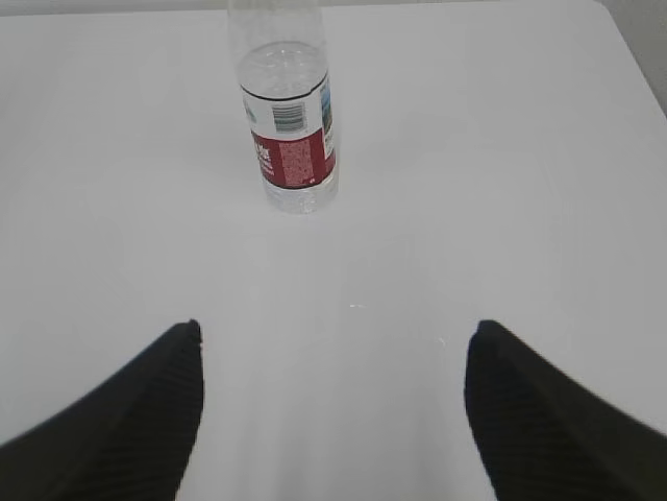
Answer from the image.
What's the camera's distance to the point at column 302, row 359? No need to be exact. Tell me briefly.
About 35 cm.

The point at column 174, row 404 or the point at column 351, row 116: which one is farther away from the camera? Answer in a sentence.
That would be the point at column 351, row 116.

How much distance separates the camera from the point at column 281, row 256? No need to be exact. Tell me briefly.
40 cm or so.

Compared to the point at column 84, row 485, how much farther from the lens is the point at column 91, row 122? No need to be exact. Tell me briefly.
Close to 44 cm.

